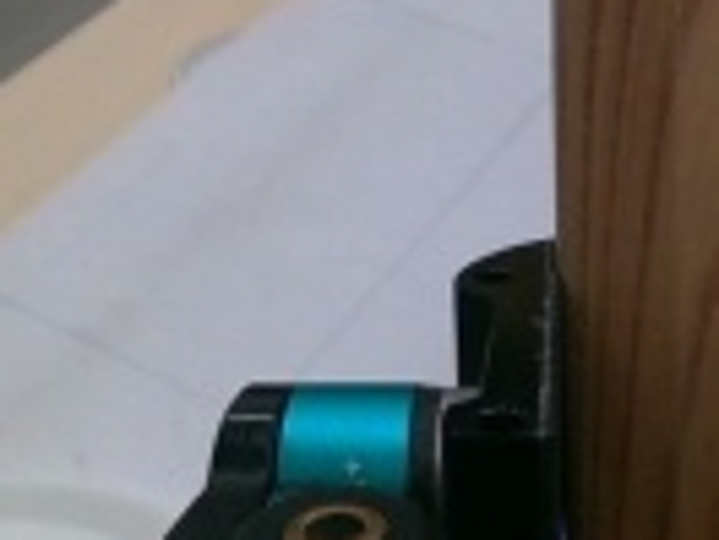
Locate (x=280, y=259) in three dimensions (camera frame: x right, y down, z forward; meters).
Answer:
(-0.025, -0.004, 0.418)

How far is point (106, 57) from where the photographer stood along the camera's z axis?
0.535 metres

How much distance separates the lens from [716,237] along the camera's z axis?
7.8 cm

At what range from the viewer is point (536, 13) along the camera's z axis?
50.2 centimetres

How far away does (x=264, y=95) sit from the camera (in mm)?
480

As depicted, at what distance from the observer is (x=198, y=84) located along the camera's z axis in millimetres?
489

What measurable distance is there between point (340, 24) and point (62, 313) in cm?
17.6

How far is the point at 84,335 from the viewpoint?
1.323 feet

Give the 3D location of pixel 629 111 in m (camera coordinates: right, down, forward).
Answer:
(0.019, -0.011, 0.080)

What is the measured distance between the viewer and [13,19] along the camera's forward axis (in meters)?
1.703

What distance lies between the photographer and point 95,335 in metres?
0.403

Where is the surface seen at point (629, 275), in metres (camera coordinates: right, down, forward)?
(0.019, 0.000, 0.079)

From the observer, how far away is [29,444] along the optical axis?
376mm

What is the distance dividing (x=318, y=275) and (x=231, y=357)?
1.68 inches
